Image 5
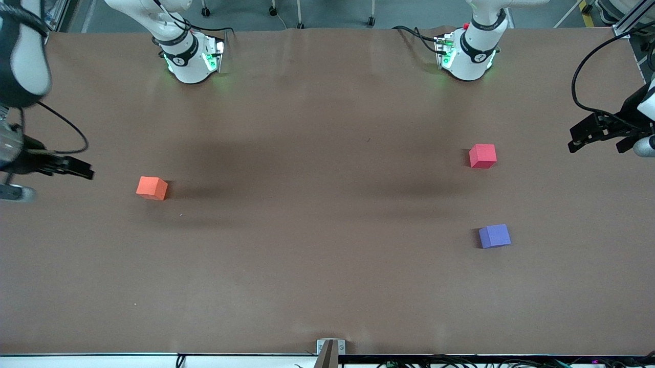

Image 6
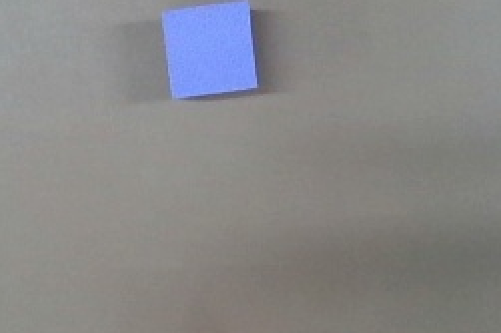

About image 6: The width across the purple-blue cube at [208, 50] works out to 6.0 centimetres.
